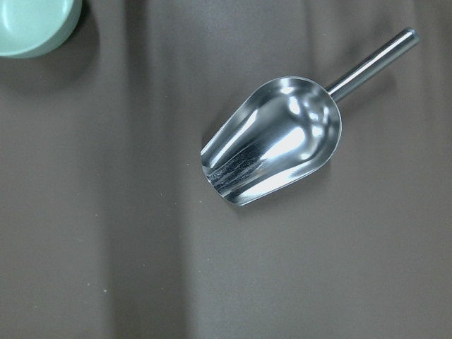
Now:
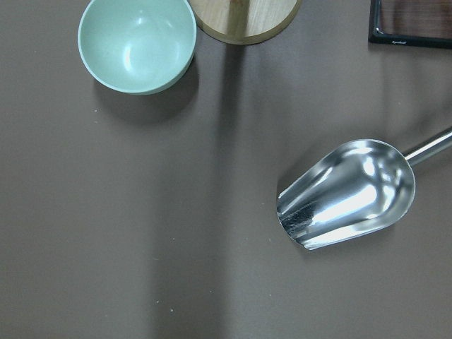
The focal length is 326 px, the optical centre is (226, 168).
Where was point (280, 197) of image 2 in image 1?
[204, 151]
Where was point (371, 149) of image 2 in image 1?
[294, 87]
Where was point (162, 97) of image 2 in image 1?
[60, 57]
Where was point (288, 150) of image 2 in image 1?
[209, 101]
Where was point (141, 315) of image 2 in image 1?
[73, 300]
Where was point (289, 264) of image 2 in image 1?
[224, 224]
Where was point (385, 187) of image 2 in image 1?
[313, 127]
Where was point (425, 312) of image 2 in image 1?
[370, 253]
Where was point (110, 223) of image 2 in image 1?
[23, 208]
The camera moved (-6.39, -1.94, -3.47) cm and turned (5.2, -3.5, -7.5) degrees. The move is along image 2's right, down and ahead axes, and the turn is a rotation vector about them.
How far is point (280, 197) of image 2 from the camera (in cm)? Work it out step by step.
Match in image 1: (204, 151)
Lens distortion: small
Without the rotation = (204, 151) rotated by (-5.2, 3.5, 7.5) degrees = (224, 179)
Shift in x = 224 − 280 = -56 px
Pixels from centre = 224 − 226 = -2 px
Depth = (focal length × move right − pixels from centre × move ahead) / shift = (326 × (-6.39) − (-2) × (-3.47)) / (-56) = (-2083.14 − 6.94) / (-56) = -2090.08 / (-56) = 37.3 cm
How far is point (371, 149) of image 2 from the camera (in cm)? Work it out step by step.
Match in image 1: (294, 87)
Lens distortion: small
Without the rotation = (294, 87) rotated by (-5.2, 3.5, 7.5) degrees = (322, 128)
Shift in x = 322 − 371 = -49 px
Pixels from centre = 322 − 226 = 96 px
Depth = (focal length × move right − pixels from centre × move ahead) / shift = (326 × (-6.39) − 96 × (-3.47)) / (-49) = (-2083.14 − (-333.12)) / (-49) = -1750.02 / (-49) = 35.7 cm
